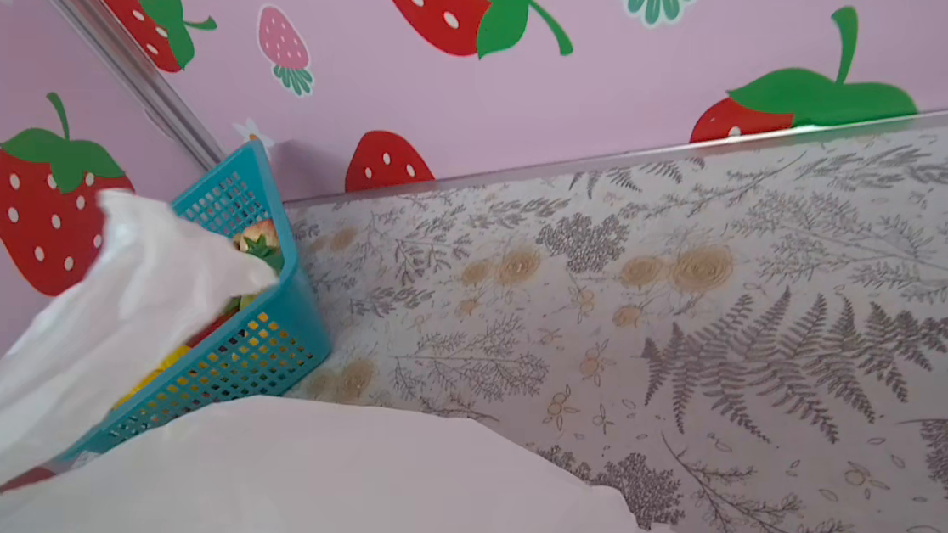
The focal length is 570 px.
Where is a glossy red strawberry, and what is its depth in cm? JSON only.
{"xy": [43, 177], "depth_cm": 69.4}
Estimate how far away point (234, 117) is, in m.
0.77
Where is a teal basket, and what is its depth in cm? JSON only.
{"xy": [259, 355], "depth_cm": 49.6}
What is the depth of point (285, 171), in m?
0.81
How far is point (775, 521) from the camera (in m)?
0.28
